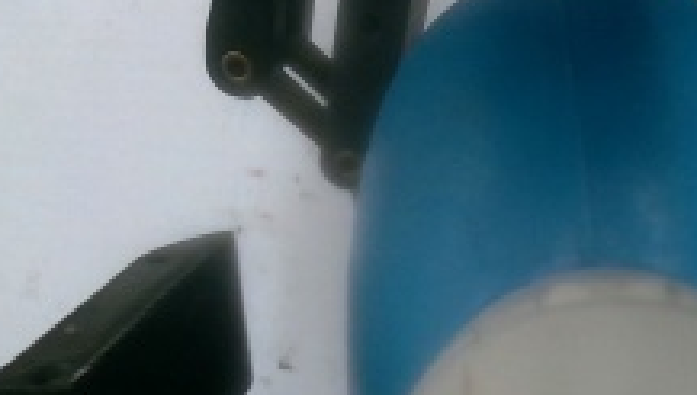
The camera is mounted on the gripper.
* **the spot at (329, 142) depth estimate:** 3.9 inches
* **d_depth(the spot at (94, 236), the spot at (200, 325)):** 12.0 inches
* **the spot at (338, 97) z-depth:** 3.7 inches
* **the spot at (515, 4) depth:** 3.1 inches
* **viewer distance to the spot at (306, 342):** 14.6 inches
